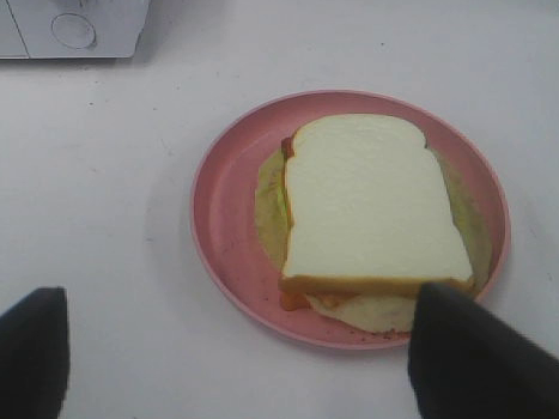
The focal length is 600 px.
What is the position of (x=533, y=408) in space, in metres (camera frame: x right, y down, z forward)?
(0.033, 0.026, 0.082)

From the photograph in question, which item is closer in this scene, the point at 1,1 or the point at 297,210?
the point at 297,210

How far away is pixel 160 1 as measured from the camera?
1.885ft

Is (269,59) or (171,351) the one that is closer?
(171,351)

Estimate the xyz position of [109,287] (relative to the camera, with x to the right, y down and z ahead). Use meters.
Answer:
(-0.109, 0.050, 0.382)

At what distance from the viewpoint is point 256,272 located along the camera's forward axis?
15.21 inches

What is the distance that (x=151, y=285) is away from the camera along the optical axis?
0.382 m

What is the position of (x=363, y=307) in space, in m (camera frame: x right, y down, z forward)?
(0.048, 0.056, 0.355)

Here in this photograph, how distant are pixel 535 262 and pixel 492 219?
0.036m

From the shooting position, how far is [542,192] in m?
0.429

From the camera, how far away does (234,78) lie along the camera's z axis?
0.505 m

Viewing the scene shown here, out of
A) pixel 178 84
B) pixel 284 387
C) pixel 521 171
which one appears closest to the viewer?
pixel 284 387

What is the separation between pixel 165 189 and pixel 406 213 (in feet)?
0.564

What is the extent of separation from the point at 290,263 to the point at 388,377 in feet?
0.271

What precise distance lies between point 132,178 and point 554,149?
1.021ft

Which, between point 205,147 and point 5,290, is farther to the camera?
point 205,147

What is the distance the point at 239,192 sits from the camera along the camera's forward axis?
0.422 meters

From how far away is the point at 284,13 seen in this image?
56.3 cm

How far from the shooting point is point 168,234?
0.407 metres

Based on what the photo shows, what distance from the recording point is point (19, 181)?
437 mm

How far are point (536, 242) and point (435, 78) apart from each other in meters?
0.169

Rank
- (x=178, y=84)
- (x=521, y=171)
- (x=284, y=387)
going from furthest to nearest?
(x=178, y=84), (x=521, y=171), (x=284, y=387)

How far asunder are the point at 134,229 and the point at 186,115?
116 mm
